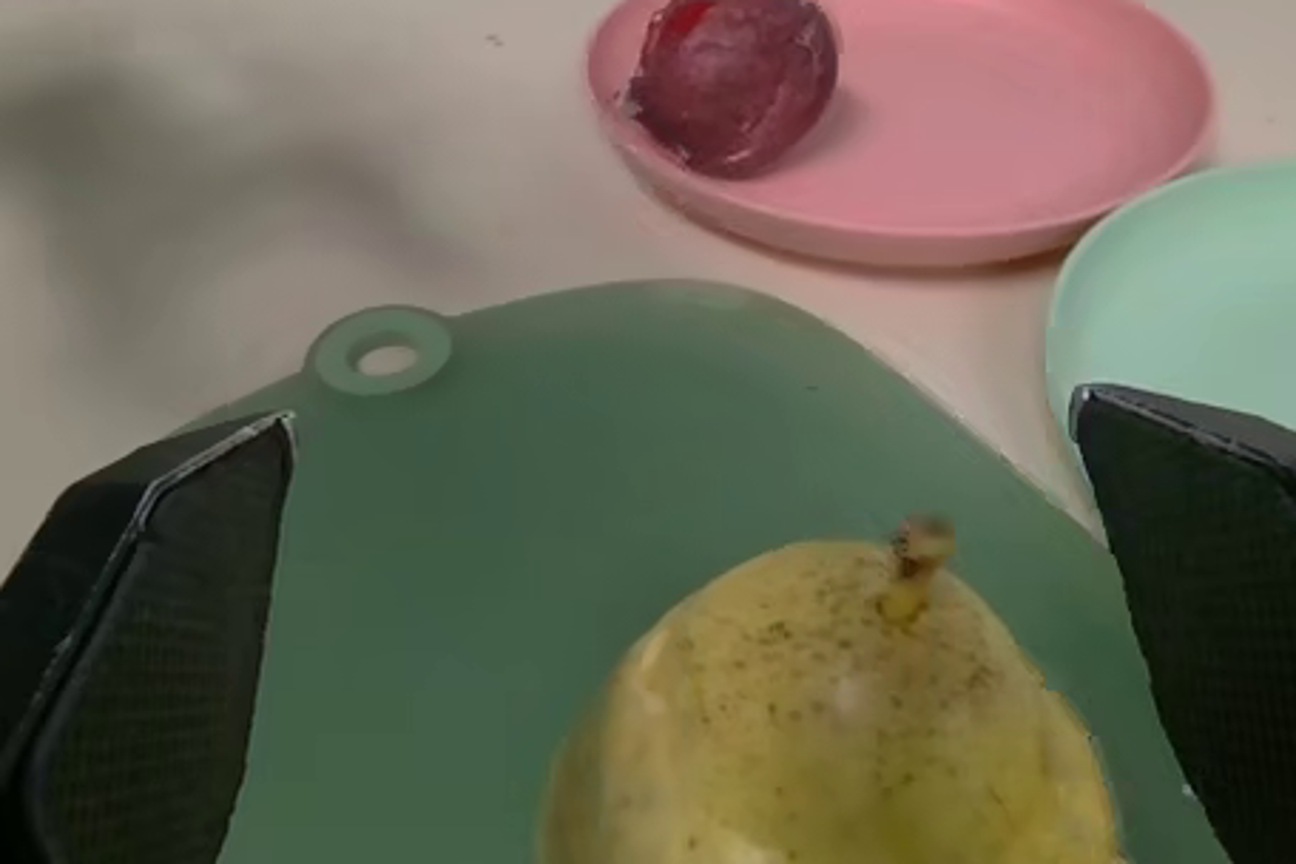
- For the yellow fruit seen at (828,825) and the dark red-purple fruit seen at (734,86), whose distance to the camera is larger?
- The dark red-purple fruit.
